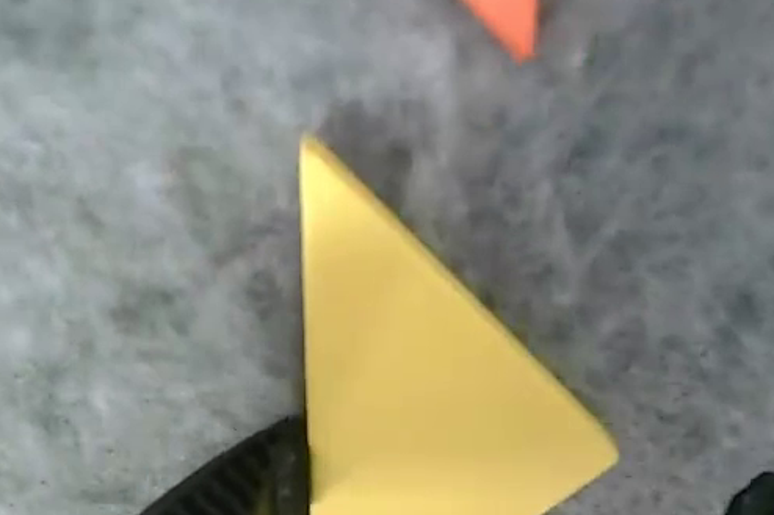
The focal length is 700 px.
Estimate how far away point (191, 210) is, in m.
0.105
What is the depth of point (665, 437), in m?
0.120
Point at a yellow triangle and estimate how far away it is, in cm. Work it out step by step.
Position in the image: (445, 437)
Edges: (308, 401), (569, 393)
Size in pixels = √((569 - 308)² + (401 - 393)²) = 261 px
Physical size ≈ 4.1 cm
Depth = focal length · physical size / size in pixels = 700 · 4.1 / 261 = 11.0 cm
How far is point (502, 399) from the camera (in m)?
0.108
